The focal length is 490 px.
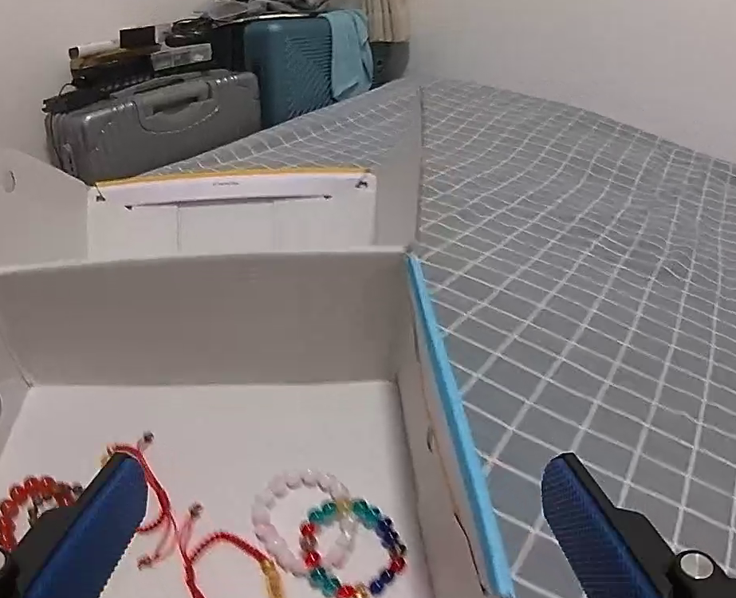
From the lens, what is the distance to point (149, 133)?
844 mm

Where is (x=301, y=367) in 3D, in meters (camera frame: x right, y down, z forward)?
(-0.051, 0.052, 0.369)

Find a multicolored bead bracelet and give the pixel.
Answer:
(357, 551)

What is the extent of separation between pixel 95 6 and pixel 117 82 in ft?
0.748

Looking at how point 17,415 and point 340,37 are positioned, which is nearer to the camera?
point 17,415

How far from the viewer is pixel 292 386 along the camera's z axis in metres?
0.377

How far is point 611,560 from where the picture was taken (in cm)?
7.5

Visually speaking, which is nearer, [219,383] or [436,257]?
[219,383]

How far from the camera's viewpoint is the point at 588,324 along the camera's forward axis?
0.477m

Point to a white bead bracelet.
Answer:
(301,515)

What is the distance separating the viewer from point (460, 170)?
84.2cm

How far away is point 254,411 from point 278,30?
94.9 cm

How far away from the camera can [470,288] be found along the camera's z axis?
20.51 inches

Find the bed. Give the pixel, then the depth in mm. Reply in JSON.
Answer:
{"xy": [696, 300], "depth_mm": 539}

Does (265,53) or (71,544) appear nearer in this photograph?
(71,544)

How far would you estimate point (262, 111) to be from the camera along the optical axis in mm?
1078

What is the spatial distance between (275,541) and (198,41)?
42.24 inches

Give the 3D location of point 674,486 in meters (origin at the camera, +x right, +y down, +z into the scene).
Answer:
(0.234, 0.138, 0.300)

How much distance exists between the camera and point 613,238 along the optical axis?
26.24 inches

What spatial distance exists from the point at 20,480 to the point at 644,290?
26.70 inches
